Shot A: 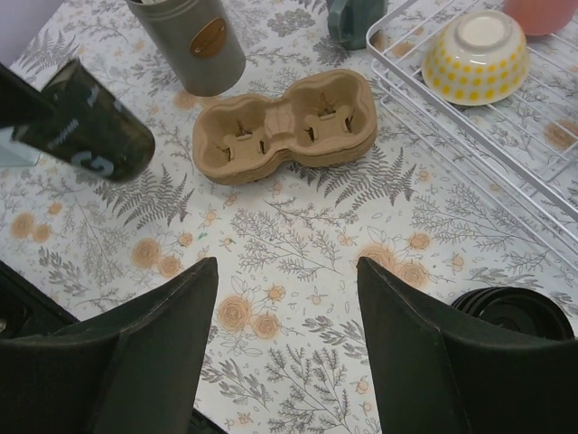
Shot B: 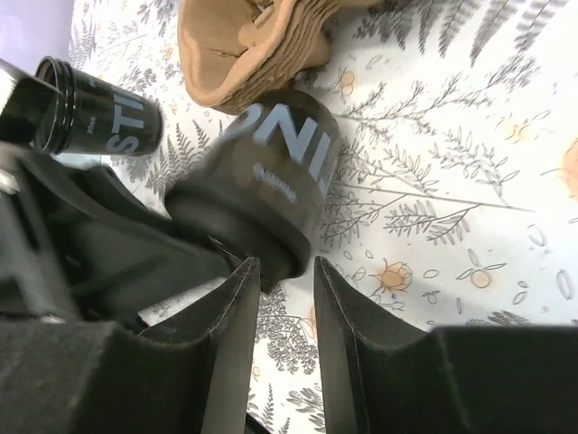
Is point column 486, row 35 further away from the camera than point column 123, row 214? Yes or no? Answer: No
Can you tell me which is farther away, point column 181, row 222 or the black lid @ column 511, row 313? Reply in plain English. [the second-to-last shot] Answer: point column 181, row 222
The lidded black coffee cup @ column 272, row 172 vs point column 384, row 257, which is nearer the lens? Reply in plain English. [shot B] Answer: Looks like the lidded black coffee cup @ column 272, row 172.
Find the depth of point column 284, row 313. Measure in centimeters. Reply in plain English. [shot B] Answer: Roughly 27.0 cm.
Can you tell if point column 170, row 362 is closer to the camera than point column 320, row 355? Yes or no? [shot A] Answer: Yes
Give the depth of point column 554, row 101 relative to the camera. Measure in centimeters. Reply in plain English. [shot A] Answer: Looks like 42.0 cm.
